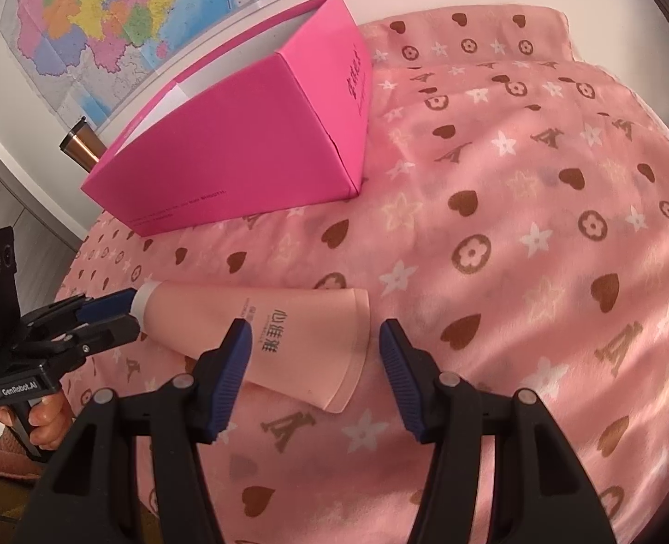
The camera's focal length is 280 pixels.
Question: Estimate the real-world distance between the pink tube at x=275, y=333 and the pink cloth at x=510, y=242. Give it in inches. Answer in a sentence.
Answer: The straight-line distance between the pink tube at x=275, y=333 and the pink cloth at x=510, y=242 is 4.9in.

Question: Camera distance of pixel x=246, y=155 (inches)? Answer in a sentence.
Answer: Pixel x=246, y=155 lies at roughly 6.3in from the camera.

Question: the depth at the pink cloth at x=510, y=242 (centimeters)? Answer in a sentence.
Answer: The distance between the lens and the pink cloth at x=510, y=242 is 12.1cm.

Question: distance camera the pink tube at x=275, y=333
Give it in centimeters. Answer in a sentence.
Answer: In this image, the depth of the pink tube at x=275, y=333 is roughly 13.2cm.

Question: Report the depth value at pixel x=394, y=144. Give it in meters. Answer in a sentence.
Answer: Seen from the camera, pixel x=394, y=144 lies at a depth of 0.188m.

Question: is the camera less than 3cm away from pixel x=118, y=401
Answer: No

